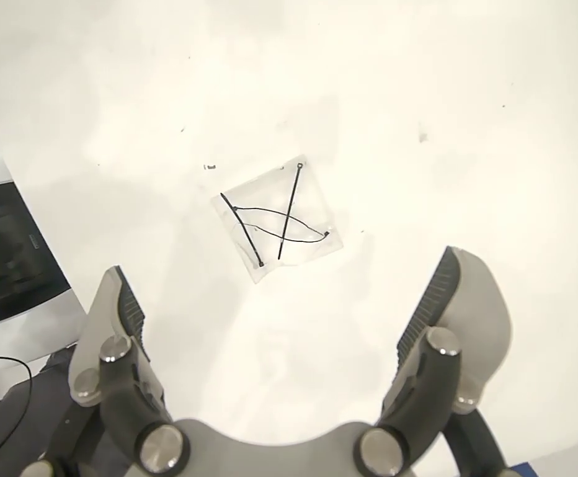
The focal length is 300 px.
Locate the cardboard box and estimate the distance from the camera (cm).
not visible
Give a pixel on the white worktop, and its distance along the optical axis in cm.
(420,58), 27 cm
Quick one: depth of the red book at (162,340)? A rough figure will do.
not found
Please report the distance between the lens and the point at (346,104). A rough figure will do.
about 28 cm
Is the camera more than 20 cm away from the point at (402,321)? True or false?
true
